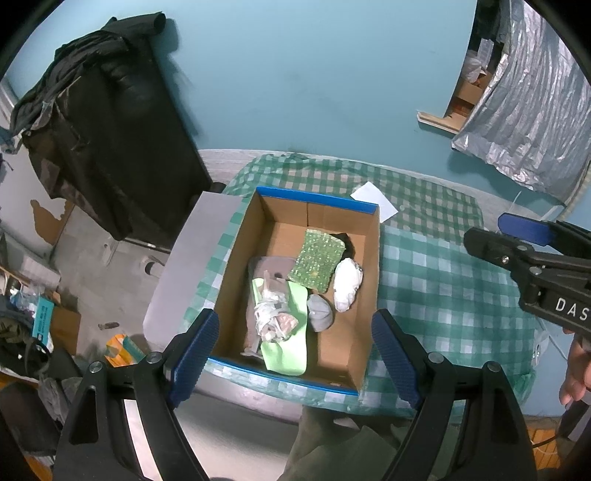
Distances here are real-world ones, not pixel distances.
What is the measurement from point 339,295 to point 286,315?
0.112 meters

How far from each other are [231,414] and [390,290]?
88.6 centimetres

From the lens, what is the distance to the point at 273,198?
1.399ft

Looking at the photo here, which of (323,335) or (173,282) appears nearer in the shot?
(323,335)

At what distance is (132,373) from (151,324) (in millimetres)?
434

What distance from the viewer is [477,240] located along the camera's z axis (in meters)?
0.112

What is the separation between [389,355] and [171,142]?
108.6 centimetres

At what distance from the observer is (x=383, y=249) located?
0.458 meters

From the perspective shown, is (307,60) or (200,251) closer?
(200,251)

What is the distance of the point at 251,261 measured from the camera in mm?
432

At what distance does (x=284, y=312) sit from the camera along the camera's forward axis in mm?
331

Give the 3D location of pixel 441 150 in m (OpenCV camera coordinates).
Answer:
(0.628, -0.418, 0.748)

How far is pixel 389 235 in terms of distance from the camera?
0.471 m

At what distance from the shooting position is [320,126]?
825 mm

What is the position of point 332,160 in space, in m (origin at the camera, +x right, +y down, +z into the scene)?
(0.175, -0.402, 0.965)

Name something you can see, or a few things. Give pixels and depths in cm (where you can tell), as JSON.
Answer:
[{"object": "crumpled patterned cloth", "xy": [272, 314], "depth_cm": 31.8}, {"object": "grey cloth", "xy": [273, 264], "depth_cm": 42.8}, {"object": "light green cloth", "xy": [290, 347], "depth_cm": 32.3}, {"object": "white sock roll", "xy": [346, 283], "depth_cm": 38.9}, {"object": "blue-edged cardboard box", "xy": [366, 266]}, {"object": "green sparkly sponge", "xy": [316, 261], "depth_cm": 41.5}]

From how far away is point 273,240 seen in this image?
0.478 m

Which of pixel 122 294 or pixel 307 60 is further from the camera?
pixel 122 294
